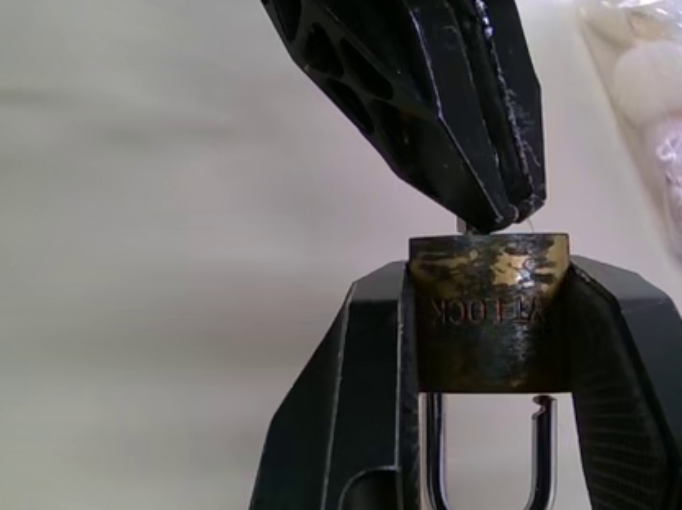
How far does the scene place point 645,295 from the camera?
0.075m

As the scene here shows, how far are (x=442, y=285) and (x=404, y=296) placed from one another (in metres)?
0.010

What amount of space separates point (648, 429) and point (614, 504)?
0.014 meters

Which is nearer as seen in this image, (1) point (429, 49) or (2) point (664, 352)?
(2) point (664, 352)

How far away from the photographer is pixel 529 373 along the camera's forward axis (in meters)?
0.090

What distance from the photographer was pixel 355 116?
0.364ft

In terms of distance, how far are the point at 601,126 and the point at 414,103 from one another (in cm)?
36.0

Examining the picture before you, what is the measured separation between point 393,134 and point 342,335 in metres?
0.042

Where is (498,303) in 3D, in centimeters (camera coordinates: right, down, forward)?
(2.2, 0.7, 9.1)

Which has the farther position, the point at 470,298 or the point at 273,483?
the point at 470,298

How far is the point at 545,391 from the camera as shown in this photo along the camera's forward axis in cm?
9.0

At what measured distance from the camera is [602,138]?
405 millimetres

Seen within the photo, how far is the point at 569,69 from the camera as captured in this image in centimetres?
43.7

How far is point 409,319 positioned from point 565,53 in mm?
425

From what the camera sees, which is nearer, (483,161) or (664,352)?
(664,352)

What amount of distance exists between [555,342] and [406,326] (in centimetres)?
2.6

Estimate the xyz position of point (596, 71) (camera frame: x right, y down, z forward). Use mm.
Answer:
(182, -131, 446)

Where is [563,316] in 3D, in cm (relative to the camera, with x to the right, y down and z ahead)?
(3.2, 0.9, 9.0)

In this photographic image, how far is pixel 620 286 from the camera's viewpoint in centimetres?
7.8

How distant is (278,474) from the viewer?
0.199 ft

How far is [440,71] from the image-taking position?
0.092m
